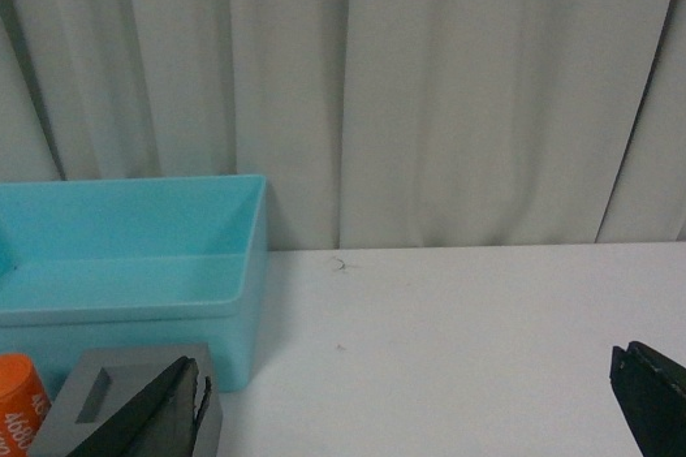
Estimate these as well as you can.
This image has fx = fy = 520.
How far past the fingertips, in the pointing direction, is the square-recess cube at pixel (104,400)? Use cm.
About 17.1 centimetres
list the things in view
teal bin, grey block, orange cylinder, white table, curtain, gripper fingers
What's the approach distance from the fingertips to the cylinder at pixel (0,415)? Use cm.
About 15.7 centimetres
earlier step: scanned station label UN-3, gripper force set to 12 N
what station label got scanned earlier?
UN-3
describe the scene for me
A white tabletop sits in front of a pale grey curtain, with an open teal bin on the left. A grey block with a recess and an orange cylinder with white lettering are in front of the bin. Dark gripper fingers show at the lower edges, and the right side of the table is mostly clear.
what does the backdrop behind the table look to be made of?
It looks like draped fabric.
